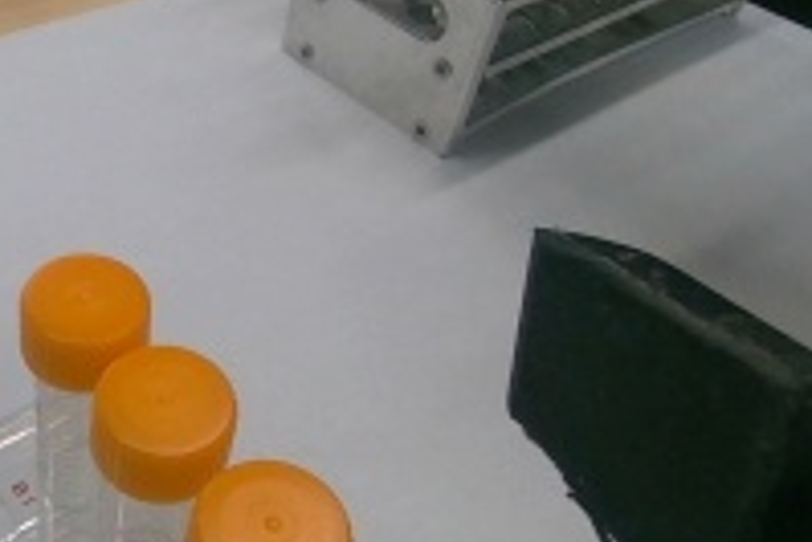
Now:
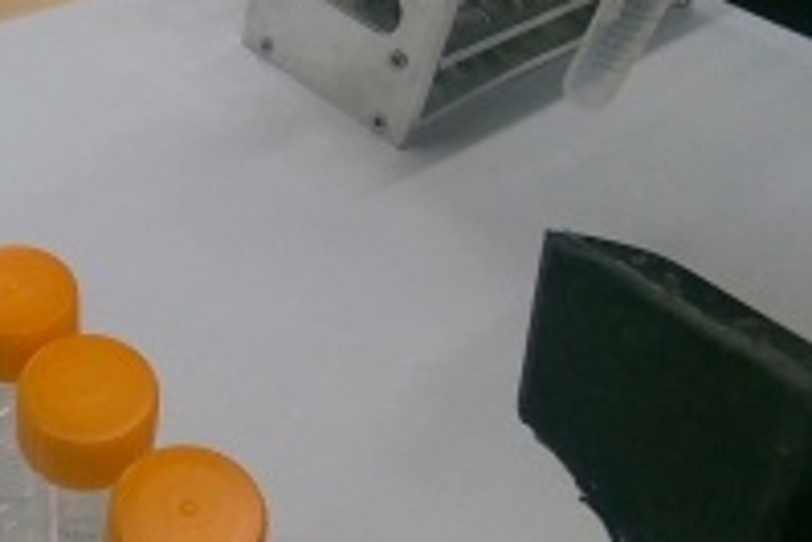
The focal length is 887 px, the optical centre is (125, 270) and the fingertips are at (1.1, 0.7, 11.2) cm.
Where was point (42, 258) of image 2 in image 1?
[114, 267]
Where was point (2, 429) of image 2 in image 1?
[58, 438]
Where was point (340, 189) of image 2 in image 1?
[385, 197]
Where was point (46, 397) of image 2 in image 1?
[125, 408]
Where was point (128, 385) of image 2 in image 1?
[206, 397]
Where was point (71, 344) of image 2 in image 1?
[147, 355]
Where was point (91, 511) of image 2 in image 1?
[162, 523]
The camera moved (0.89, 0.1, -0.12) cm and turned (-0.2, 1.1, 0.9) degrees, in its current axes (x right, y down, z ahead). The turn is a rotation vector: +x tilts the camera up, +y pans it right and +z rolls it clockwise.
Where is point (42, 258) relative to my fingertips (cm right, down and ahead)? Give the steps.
Same point in image 1: (114, 267)
Lens distortion: small
Without the rotation = (114, 267) rotated by (0.2, -1.1, -0.9) degrees = (97, 264)
Shift in x = 97 - 42 = 55 px
Pixels from centre = 97 - 125 = -28 px
Depth = (focal length · move right - pixels from centre · move ahead) / shift = (887 · 0.89 - (-28) · (-0.12)) / 55 = (789.43 - 3.36) / 55 = 786.07 / 55 = 14.3 cm
Right of the camera = (x - centre x) · depth / focal length = (42 - 125) · 14.3 / 887 = -1.3 cm
Down from the camera = (y - centre y) · depth / focal length = (258 - 270) · 14.3 / 887 = -0.2 cm
From the fingertips = (right, down, depth) - fingertips = (-1.3, -0.2, 14.3) - (1.1, 0.7, 11.2) = (-2.4, -0.9, 3.1) cm
Between the fingers? no
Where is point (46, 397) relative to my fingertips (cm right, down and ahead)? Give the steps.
Same point in image 1: (125, 408)
Lens distortion: small
Without the rotation = (125, 408) rotated by (0.2, -1.1, -0.9) degrees = (110, 405)
Shift in x = 110 - 46 = 64 px
Pixels from centre = 110 - 125 = -15 px
Depth = (focal length · move right - pixels from centre · move ahead) / shift = (887 · 0.89 - (-15) · (-0.12)) / 64 = (789.43 - 1.8) / 64 = 787.63 / 64 = 12.3 cm
Right of the camera = (x - centre x) · depth / focal length = (46 - 125) · 12.3 / 887 = -1.1 cm
Down from the camera = (y - centre y) · depth / focal length = (397 - 270) · 12.3 / 887 = 1.8 cm
From the fingertips = (right, down, depth) - fingertips = (-1.1, 1.8, 12.3) - (1.1, 0.7, 11.2) = (-2.2, 1.1, 1.1) cm
Between the fingers? maybe
